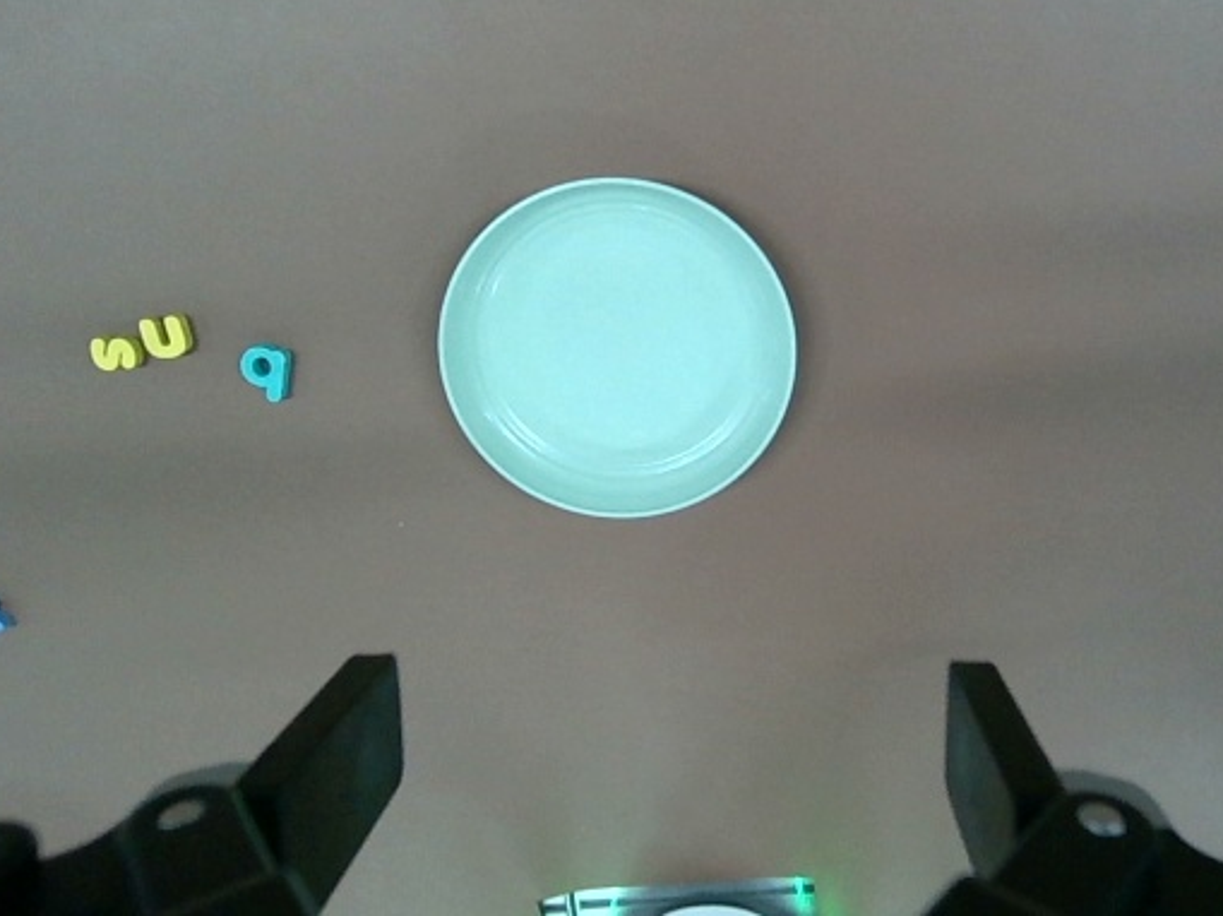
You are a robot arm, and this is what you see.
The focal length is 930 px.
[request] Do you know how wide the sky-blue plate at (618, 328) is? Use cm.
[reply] Around 19.6 centimeters.
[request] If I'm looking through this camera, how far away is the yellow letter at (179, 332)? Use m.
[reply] Around 0.524 meters.
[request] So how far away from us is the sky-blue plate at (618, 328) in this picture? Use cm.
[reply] Around 53.5 centimeters.
